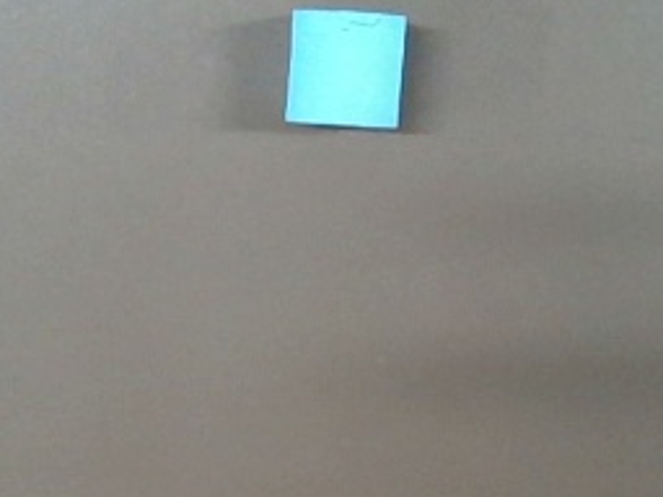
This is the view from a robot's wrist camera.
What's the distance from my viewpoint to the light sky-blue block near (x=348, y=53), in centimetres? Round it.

54 centimetres.

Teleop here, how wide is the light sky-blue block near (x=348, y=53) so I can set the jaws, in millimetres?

60 millimetres.

